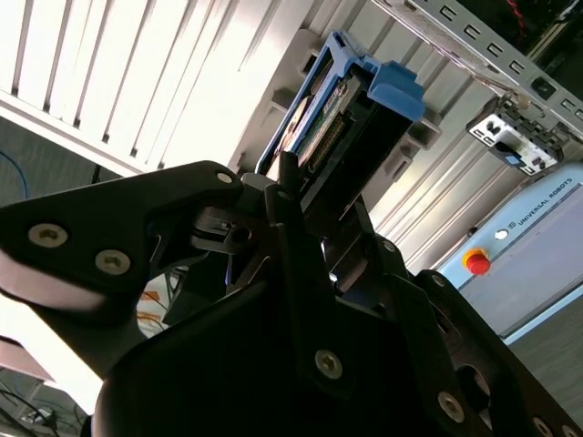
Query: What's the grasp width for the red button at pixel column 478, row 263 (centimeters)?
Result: 2.9cm.
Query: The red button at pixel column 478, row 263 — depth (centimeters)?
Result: 49.1cm.
